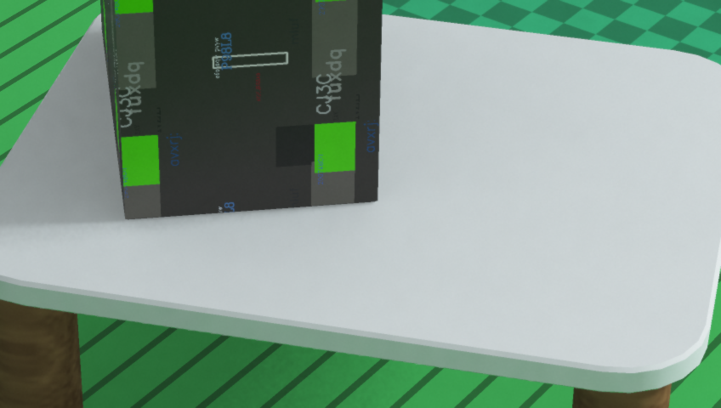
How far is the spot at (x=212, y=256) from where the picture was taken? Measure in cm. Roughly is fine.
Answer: 62 cm.
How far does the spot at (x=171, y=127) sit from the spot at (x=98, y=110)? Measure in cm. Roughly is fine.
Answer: Looks like 7 cm.
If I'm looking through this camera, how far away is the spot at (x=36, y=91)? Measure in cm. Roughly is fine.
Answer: Looks like 82 cm.
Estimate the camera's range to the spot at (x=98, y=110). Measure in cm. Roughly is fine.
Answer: 68 cm, roughly.
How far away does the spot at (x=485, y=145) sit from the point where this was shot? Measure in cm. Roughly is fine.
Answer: Somewhere near 67 cm.
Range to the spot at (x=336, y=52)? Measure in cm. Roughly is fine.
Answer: Roughly 61 cm from the viewpoint.
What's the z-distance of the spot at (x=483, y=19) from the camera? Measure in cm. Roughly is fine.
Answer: About 274 cm.
